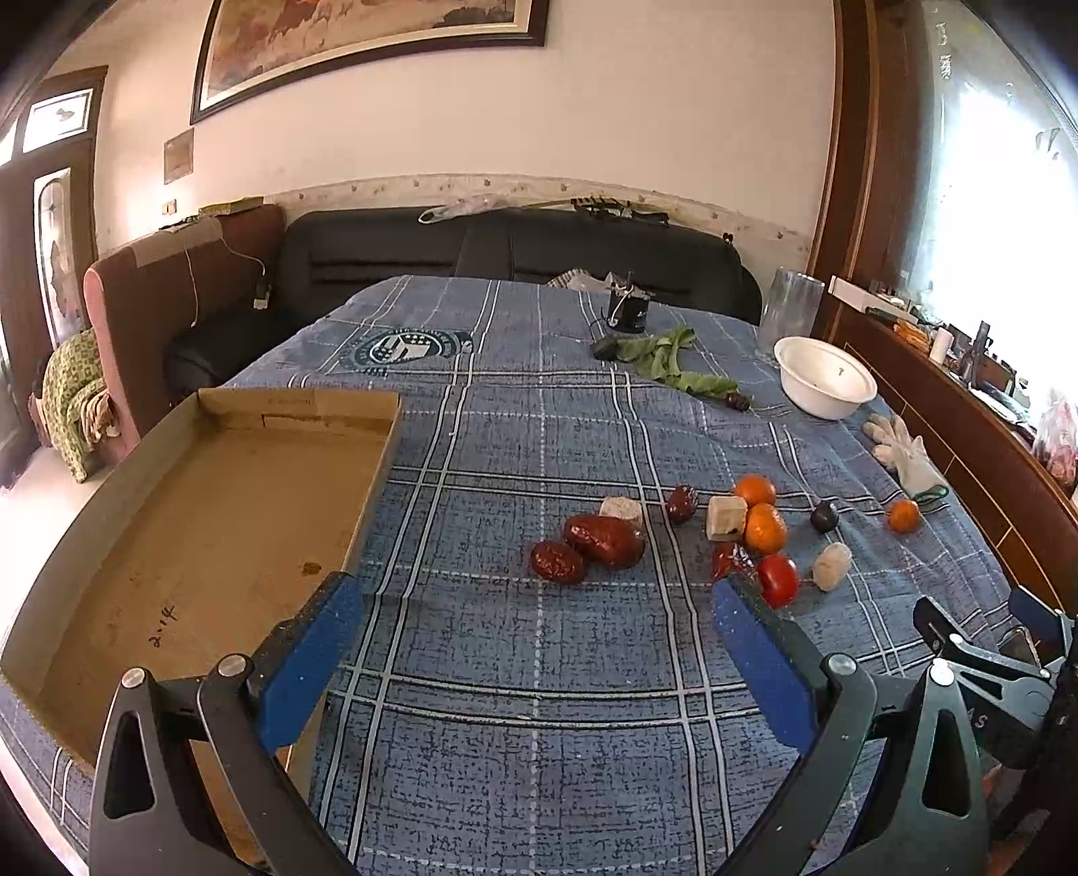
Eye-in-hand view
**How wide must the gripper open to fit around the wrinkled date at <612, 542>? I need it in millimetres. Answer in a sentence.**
A gripper closing on the wrinkled date at <612, 542> needs an opening of about 26 millimetres.

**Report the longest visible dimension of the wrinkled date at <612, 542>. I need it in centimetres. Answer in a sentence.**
The real-world length of the wrinkled date at <612, 542> comes to approximately 4.7 centimetres.

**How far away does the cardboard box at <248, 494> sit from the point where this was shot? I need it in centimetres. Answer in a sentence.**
From the viewpoint of this photo, the cardboard box at <248, 494> is 23.1 centimetres away.

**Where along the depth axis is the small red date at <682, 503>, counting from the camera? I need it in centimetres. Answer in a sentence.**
The small red date at <682, 503> has a depth from the camera of 26.1 centimetres.

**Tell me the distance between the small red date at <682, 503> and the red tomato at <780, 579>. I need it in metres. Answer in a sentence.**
The estimated distance from the red tomato at <780, 579> to the small red date at <682, 503> is 0.084 metres.

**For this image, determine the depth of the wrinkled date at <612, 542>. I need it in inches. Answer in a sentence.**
From the viewpoint of this photo, the wrinkled date at <612, 542> is 8.6 inches away.

